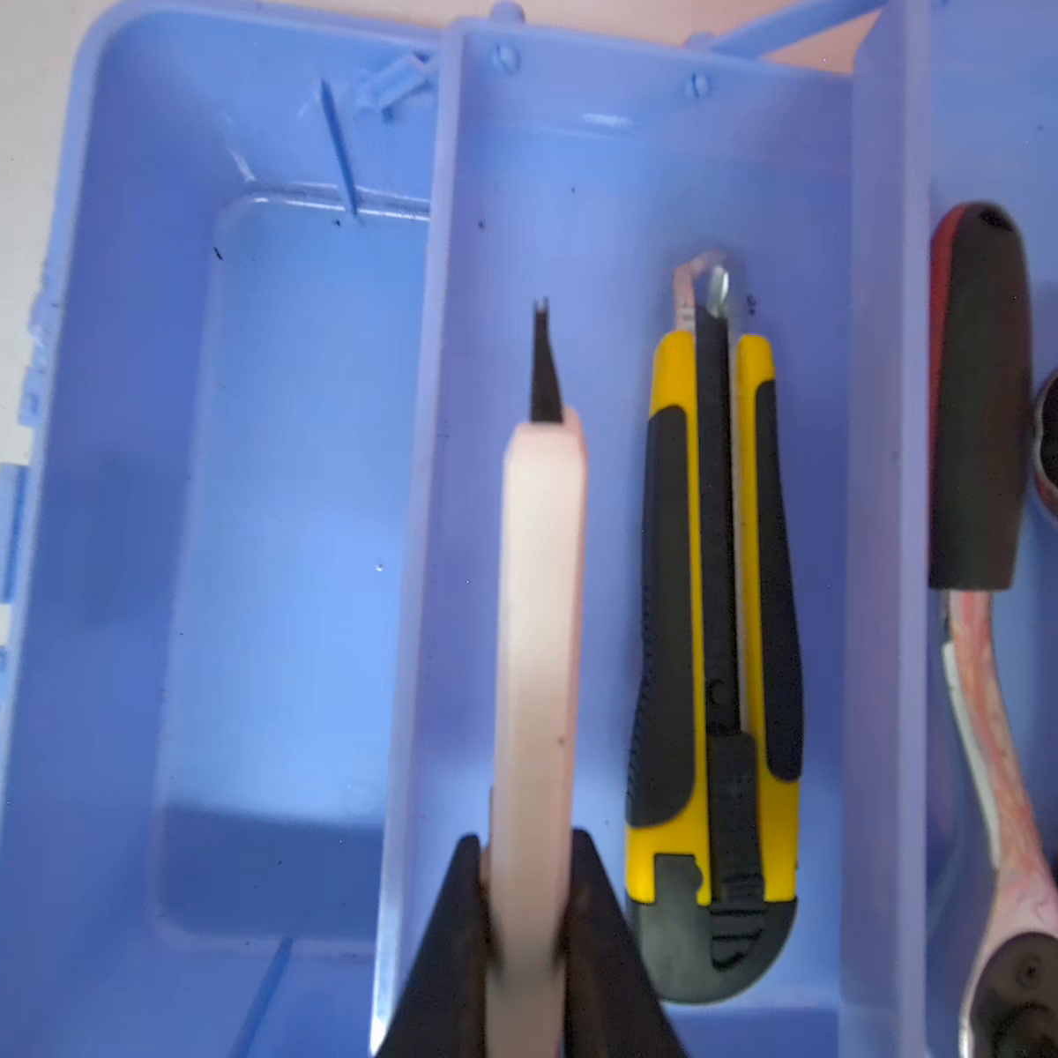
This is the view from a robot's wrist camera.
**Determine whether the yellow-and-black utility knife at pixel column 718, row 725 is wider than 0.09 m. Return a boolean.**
false

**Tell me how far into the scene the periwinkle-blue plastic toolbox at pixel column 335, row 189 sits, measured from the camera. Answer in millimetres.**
The depth is 215 mm.

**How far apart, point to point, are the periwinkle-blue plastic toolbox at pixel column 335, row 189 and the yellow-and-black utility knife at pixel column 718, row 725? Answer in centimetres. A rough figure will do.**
Estimated: 21 cm.

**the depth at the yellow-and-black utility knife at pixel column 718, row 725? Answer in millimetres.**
Roughly 136 mm from the viewpoint.

